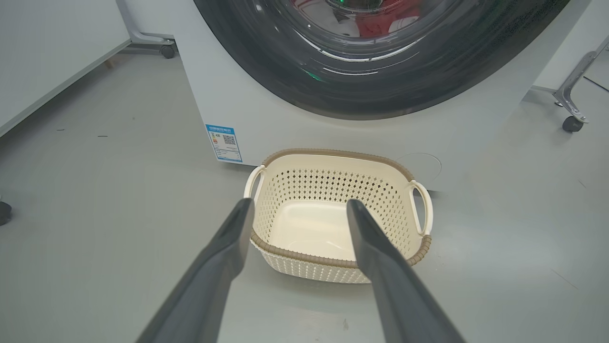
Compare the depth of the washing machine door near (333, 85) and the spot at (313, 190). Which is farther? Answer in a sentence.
The more distant is the spot at (313, 190).
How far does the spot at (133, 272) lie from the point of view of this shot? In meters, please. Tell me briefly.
Somewhere near 0.440 m.
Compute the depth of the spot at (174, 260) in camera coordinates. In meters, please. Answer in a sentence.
The spot at (174, 260) sits about 0.459 m away.
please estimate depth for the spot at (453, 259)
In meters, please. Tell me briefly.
0.483 m or so.
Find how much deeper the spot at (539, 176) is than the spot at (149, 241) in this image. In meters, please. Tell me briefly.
About 0.183 m.
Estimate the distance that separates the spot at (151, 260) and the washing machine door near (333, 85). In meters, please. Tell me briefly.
0.476 m or so.
